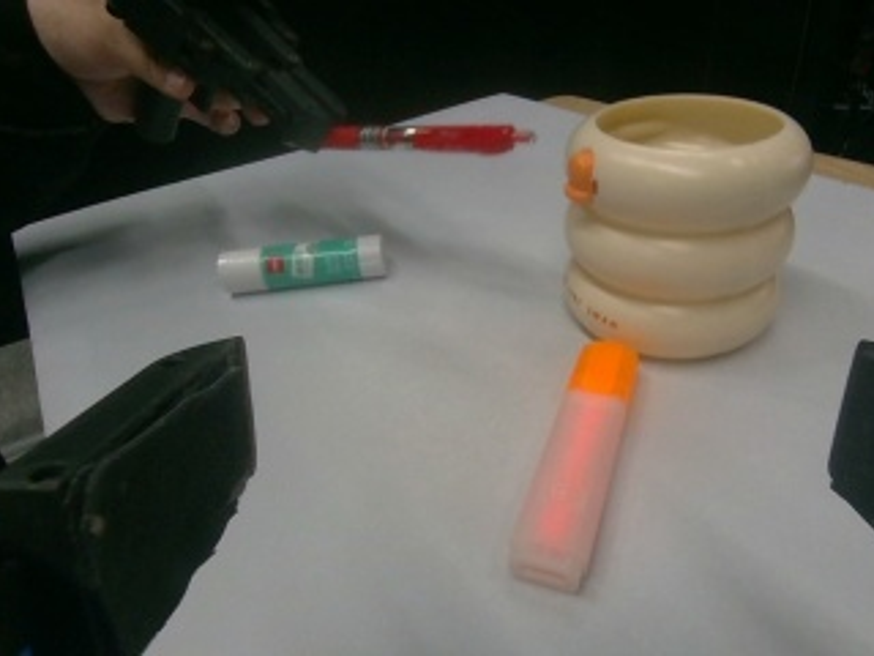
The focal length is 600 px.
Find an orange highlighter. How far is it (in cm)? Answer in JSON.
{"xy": [555, 537], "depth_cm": 18.9}
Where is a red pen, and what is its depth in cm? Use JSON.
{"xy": [490, 140], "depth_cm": 27.0}
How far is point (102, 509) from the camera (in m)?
0.057
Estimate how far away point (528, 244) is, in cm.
38.2
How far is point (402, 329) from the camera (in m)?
0.315
